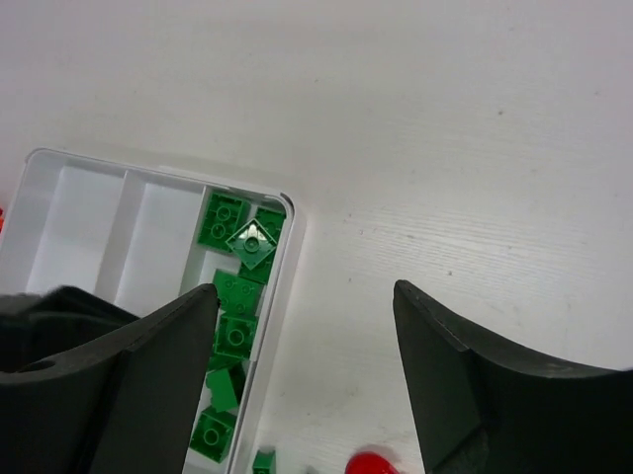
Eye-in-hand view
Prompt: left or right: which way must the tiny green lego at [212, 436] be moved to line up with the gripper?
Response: Right.

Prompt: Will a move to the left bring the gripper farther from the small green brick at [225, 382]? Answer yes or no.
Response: No.

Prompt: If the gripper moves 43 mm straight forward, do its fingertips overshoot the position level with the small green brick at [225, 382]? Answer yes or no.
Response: Yes.

